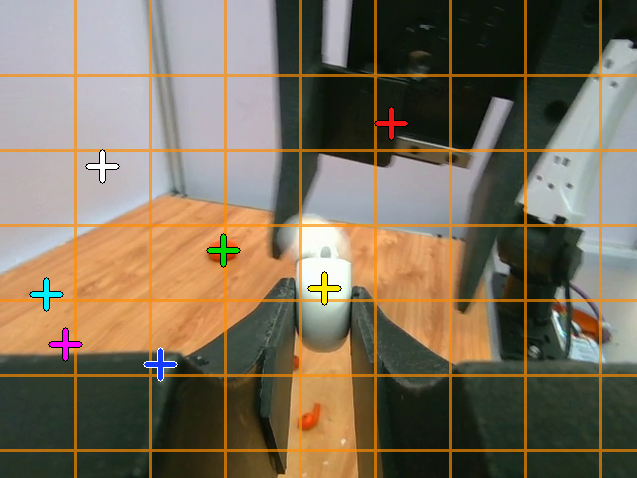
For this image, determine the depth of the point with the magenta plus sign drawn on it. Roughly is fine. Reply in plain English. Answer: Along the camera's viewing axis, the point with the magenta plus sign drawn on it is 0.46 m out.
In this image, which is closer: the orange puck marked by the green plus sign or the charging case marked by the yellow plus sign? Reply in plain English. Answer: Of the orange puck marked by the green plus sign and the charging case marked by the yellow plus sign, the camera is closer to the charging case.
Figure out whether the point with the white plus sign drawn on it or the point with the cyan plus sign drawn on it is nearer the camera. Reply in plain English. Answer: Looking at the point with the cyan plus sign drawn on it and the point with the white plus sign drawn on it, the camera sits closer to the point with the cyan plus sign drawn on it.
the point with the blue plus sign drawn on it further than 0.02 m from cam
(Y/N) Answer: Y
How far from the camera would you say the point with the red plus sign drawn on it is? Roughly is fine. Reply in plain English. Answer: The camera sees the point with the red plus sign drawn on it at a depth of 0.19 m.
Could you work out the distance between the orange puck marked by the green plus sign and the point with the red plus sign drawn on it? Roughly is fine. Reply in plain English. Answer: In the real scene, the orange puck marked by the green plus sign and the point with the red plus sign drawn on it are separated by 0.50 m, point to point.
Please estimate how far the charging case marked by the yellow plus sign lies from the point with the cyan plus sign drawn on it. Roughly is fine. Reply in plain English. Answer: The charging case marked by the yellow plus sign and the point with the cyan plus sign drawn on it sit about 0.58 m from each other.
